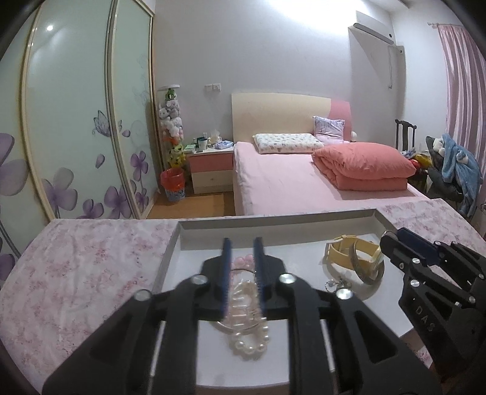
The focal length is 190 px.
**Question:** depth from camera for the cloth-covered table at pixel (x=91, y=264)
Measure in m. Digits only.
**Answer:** 0.21

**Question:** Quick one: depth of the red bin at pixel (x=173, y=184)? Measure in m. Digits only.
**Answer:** 1.76

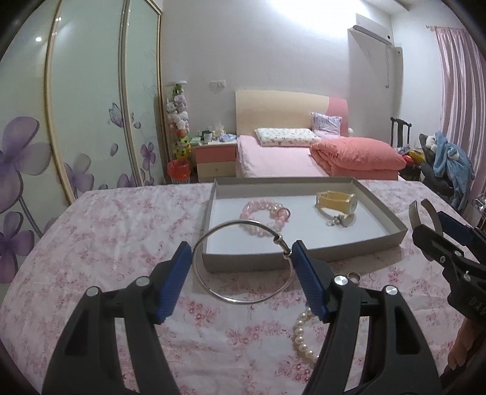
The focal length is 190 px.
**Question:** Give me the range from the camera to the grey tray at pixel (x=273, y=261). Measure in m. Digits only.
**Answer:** 0.21

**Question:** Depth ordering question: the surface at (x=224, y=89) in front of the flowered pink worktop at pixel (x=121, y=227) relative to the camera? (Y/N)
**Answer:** N

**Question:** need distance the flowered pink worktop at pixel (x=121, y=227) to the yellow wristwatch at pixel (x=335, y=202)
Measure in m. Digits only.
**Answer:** 0.40

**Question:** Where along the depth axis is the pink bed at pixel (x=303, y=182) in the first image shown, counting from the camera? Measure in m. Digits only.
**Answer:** 1.16

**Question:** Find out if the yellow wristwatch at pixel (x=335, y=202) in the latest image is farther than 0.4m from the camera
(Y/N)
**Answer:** N

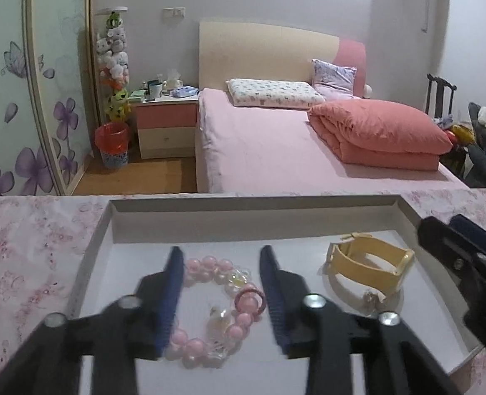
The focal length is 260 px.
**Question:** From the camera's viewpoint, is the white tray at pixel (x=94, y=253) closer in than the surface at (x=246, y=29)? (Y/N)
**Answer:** Y

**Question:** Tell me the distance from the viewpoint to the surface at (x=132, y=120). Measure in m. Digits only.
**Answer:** 1.76

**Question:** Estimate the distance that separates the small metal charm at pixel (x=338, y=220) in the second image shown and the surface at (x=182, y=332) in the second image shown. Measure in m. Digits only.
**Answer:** 0.29

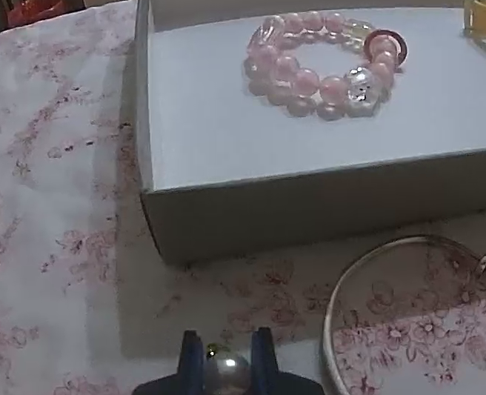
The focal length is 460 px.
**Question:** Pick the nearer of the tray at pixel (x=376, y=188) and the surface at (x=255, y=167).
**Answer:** tray at pixel (x=376, y=188)

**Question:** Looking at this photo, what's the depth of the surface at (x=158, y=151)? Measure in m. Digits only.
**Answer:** 0.19

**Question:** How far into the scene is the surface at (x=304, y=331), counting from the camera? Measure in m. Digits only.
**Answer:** 0.13

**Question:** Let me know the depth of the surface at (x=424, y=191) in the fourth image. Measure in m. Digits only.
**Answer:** 0.14

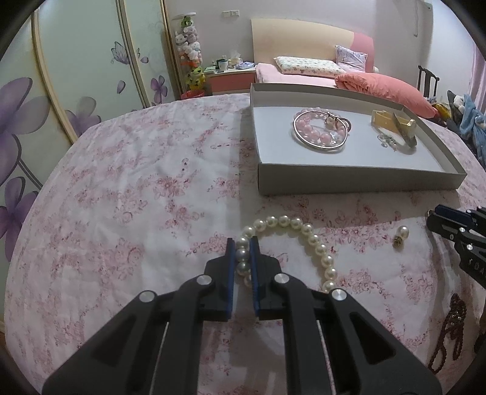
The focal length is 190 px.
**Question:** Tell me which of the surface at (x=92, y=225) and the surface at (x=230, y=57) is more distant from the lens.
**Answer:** surface at (x=230, y=57)

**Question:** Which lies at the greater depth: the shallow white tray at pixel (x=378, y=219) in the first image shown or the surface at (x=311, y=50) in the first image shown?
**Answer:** surface at (x=311, y=50) in the first image shown

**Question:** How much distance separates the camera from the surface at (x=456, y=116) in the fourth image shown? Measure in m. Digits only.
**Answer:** 0.20

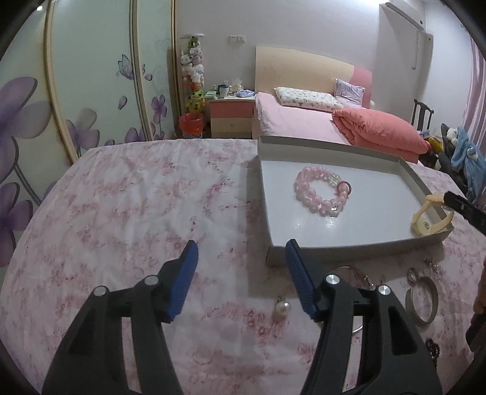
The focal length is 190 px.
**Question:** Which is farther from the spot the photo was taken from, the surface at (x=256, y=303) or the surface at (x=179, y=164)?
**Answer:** surface at (x=179, y=164)

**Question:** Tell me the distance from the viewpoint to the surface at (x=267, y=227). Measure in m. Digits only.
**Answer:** 0.16

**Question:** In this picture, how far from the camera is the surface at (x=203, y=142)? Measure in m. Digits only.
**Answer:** 0.35

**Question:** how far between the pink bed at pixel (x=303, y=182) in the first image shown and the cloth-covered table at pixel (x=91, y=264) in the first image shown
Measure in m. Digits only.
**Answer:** 1.16

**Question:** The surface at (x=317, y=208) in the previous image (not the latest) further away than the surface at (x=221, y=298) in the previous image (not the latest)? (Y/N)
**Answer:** Y

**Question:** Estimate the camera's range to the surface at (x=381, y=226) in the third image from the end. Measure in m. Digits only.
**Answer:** 0.15

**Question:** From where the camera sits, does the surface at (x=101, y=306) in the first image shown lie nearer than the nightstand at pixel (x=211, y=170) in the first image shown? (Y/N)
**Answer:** Y

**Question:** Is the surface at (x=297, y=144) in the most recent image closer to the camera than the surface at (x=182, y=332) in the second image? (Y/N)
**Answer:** N

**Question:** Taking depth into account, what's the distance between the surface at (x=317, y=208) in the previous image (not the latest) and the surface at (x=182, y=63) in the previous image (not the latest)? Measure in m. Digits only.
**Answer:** 2.09

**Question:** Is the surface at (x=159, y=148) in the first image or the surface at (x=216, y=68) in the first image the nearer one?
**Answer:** surface at (x=216, y=68) in the first image

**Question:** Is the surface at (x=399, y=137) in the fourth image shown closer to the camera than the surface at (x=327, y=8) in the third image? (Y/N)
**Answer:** Y

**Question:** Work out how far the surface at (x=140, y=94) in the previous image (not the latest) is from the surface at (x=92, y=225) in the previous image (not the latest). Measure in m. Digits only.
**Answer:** 1.42

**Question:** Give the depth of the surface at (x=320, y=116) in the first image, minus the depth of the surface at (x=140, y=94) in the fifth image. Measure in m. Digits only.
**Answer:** 0.79

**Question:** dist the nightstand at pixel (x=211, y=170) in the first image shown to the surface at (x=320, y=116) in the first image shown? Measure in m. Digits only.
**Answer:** 1.40

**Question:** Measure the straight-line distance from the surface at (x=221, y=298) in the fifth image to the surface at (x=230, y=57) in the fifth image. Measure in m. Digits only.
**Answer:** 2.21

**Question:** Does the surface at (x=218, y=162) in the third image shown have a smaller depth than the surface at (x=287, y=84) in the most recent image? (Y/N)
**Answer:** Y

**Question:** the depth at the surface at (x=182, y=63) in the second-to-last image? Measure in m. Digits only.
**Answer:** 1.51

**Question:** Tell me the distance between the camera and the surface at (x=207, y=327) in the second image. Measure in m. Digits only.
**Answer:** 0.16

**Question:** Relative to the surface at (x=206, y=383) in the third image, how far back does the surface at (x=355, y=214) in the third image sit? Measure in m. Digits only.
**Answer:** 0.14

